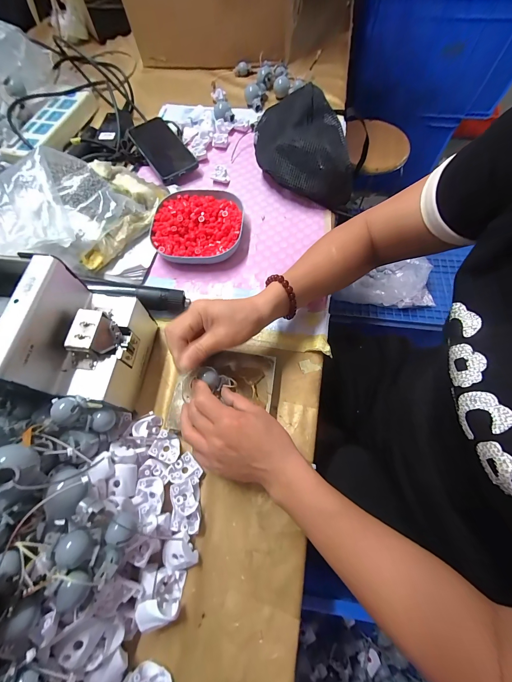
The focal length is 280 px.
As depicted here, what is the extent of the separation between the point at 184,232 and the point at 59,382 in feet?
0.925

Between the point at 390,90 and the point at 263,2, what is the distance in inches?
29.60

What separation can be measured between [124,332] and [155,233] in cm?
19.7

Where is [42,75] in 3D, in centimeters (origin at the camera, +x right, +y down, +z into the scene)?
(-51.0, -63.3, 64.3)

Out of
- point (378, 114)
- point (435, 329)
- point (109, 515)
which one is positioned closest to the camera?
point (109, 515)

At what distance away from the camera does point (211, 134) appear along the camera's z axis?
0.557 meters

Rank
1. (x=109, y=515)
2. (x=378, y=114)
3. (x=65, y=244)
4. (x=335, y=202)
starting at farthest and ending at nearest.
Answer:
(x=378, y=114), (x=335, y=202), (x=65, y=244), (x=109, y=515)

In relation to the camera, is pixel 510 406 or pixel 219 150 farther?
pixel 219 150

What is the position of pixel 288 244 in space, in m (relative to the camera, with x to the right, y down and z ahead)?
(0.051, -0.157, 0.450)

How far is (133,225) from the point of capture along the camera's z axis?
439mm

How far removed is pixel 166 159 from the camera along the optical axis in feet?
1.671

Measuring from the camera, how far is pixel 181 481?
11.90 inches

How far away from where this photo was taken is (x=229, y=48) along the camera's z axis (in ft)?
2.743

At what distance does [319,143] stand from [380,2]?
118.6 cm

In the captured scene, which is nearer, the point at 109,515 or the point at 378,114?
the point at 109,515

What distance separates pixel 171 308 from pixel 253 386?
165 millimetres

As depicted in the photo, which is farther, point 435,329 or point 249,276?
point 435,329

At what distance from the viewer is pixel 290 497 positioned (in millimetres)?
248

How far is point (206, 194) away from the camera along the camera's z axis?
467 mm

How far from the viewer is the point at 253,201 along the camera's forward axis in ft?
1.616

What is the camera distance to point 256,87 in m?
0.604

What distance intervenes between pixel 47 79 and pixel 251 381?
87.6cm

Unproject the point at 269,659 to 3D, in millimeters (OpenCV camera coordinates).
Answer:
(12, 289, 254)
